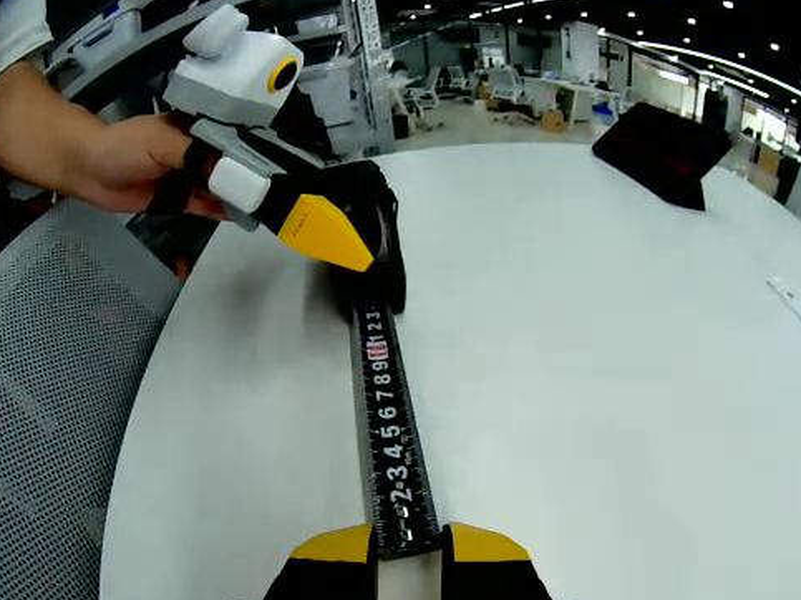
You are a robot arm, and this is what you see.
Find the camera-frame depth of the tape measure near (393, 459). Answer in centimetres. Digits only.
13.2

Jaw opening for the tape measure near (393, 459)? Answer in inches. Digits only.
0.9

